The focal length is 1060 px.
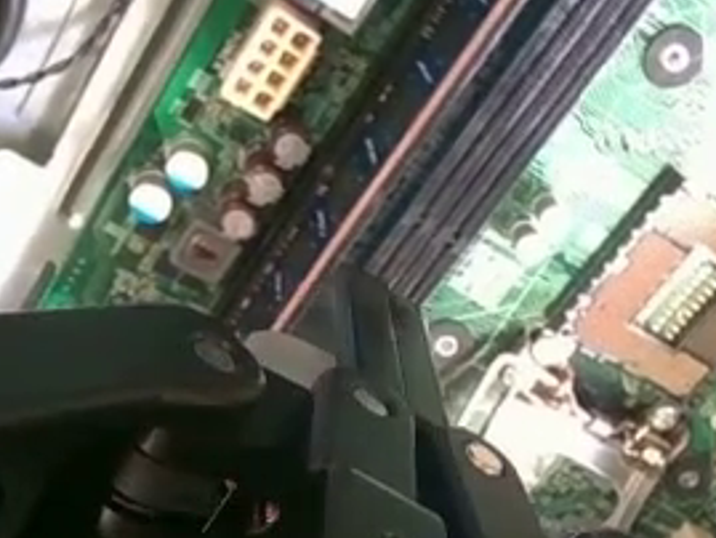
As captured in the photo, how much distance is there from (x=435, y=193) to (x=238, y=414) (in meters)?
0.110

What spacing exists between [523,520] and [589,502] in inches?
6.00

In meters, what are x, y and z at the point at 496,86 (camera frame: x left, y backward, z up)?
(-0.026, -0.202, 0.034)

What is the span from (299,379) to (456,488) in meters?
0.023

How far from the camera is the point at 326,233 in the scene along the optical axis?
18.8cm

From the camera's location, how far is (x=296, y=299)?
0.609ft

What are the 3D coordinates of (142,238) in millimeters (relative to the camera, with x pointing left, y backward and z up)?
(44, -216, 6)

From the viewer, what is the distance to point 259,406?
0.114 meters

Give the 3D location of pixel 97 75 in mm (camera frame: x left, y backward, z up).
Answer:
(52, -210, 38)

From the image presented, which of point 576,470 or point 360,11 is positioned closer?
point 360,11

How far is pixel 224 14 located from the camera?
19.7 cm

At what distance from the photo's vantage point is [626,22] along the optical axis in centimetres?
19.9

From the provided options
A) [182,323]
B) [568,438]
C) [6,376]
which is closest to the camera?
[6,376]

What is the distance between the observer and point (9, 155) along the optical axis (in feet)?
0.689

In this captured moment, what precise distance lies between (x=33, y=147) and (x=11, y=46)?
23 millimetres

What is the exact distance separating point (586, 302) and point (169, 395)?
147 millimetres

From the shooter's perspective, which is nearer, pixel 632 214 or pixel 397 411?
pixel 397 411

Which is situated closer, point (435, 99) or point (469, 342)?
point (435, 99)

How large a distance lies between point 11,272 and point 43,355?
0.138 meters

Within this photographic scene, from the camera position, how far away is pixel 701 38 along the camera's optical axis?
208 millimetres

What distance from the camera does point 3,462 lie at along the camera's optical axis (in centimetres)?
8.7

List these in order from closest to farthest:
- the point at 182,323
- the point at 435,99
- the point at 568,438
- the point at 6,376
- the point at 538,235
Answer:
the point at 6,376 < the point at 182,323 < the point at 435,99 < the point at 538,235 < the point at 568,438

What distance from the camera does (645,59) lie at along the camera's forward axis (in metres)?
0.209
